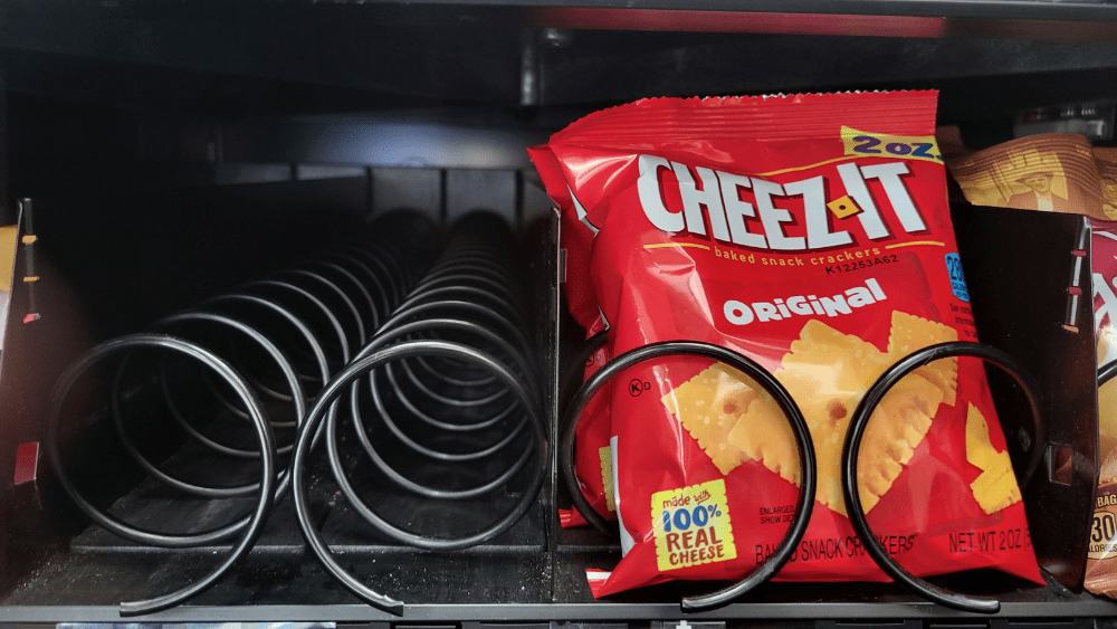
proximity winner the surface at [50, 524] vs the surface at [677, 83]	the surface at [50, 524]
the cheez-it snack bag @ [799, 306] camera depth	277 mm
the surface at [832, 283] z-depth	284 mm
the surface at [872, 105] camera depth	318 mm
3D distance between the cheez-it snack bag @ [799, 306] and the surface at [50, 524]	265 mm
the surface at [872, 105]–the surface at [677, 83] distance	115 mm
